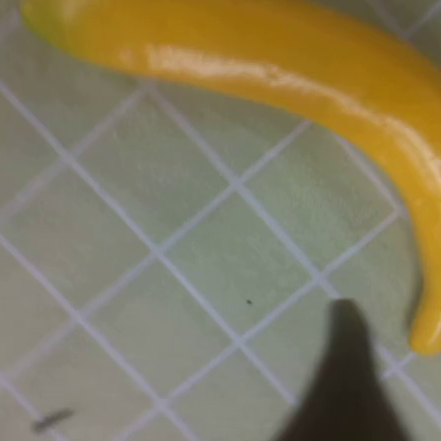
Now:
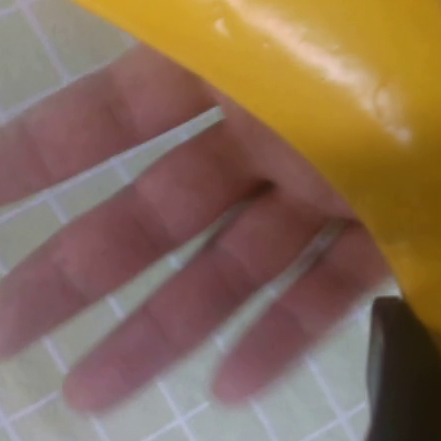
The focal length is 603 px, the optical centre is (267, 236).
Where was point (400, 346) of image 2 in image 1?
on the gripper
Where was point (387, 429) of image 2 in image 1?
on the gripper
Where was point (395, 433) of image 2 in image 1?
on the gripper
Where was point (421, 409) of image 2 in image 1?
on the gripper
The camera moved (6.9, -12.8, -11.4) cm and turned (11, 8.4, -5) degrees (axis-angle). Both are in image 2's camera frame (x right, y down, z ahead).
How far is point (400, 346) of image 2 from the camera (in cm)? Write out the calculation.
Same point in image 1: it moves with the camera, so can't triangulate
Depth by eye ≈ 9.2 cm
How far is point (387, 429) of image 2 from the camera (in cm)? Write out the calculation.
Same point in image 1: it moves with the camera, so can't triangulate
Depth by eye ≈ 6.7 cm
